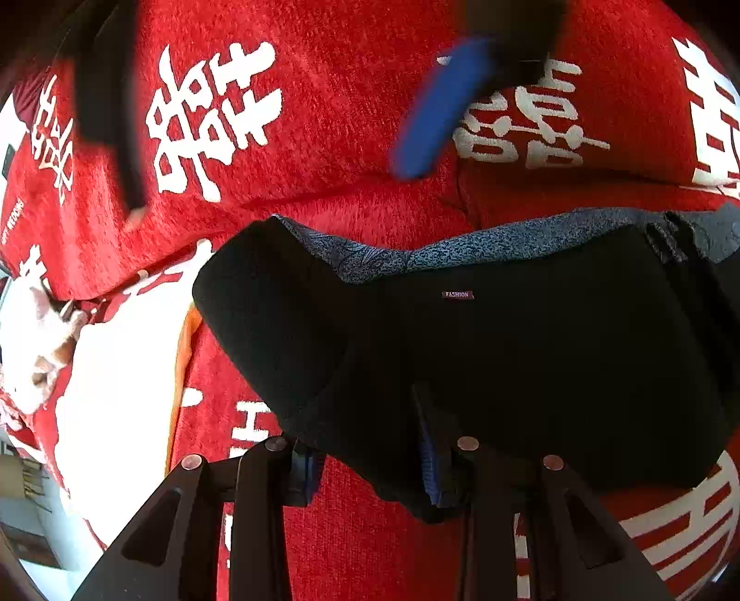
Question: Estimate the distance between the camera and the point at (141, 229).
Answer: 270mm

Question: Given the point at (179, 314) and the point at (212, 444), return the one farther from the camera.
Answer: the point at (179, 314)

Question: Need to know if the point at (354, 76) is further from the camera than the point at (500, 168).
Answer: no

Question: what is distance of the point at (521, 197) to the camera
Answer: 231mm

Question: From where this photo was taken, how far away is the point at (527, 259)?
Answer: 174mm

